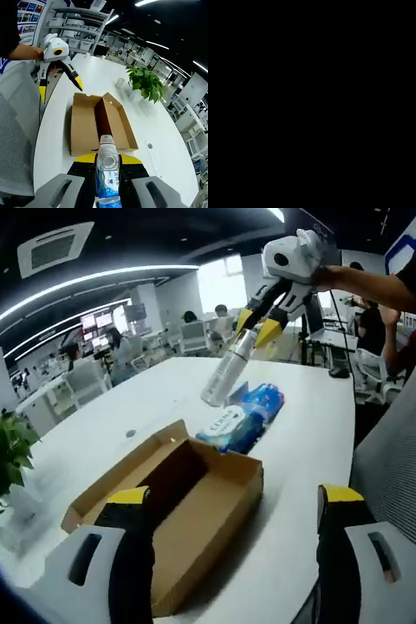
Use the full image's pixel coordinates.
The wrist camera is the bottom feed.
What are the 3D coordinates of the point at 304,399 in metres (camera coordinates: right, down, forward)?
(0.308, -0.050, 0.530)

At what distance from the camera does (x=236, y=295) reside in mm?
4487

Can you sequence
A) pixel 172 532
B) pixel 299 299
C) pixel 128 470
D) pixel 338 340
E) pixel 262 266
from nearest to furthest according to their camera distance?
pixel 299 299 → pixel 172 532 → pixel 128 470 → pixel 338 340 → pixel 262 266

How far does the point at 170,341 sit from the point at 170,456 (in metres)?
3.778

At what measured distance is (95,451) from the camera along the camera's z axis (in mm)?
519

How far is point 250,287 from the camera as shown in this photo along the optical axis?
13.530ft

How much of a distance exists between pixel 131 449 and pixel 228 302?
18.039ft

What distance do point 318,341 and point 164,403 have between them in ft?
2.496

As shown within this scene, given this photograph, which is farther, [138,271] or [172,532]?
[138,271]

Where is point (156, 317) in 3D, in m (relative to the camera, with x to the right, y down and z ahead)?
(-1.970, -3.509, 5.813)

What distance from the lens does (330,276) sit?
18.5 cm

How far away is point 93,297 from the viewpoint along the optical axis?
416.3 cm

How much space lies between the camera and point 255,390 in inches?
20.04

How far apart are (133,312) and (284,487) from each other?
3945mm

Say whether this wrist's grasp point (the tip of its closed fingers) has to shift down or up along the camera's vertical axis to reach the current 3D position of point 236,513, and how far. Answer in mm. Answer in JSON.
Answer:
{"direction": "down", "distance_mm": 87}

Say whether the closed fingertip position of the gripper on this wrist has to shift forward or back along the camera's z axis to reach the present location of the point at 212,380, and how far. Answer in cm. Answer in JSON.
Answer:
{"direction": "forward", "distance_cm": 13.2}

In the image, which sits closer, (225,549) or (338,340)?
(225,549)

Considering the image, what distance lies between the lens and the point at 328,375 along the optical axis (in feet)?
2.112

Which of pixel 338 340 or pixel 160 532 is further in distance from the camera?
pixel 338 340

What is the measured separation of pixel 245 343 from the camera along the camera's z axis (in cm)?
23.6

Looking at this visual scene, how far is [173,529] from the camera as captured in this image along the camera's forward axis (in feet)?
0.917

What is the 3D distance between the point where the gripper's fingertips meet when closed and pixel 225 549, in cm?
18.6

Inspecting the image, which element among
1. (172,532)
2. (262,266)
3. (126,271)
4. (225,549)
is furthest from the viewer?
(262,266)

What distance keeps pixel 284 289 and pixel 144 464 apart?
465 mm

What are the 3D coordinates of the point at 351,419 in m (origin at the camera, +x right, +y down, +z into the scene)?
(0.398, 0.012, 0.400)

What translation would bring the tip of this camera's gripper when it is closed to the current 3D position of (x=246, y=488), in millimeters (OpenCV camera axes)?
(37, 53, 109)

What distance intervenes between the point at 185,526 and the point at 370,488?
333 millimetres
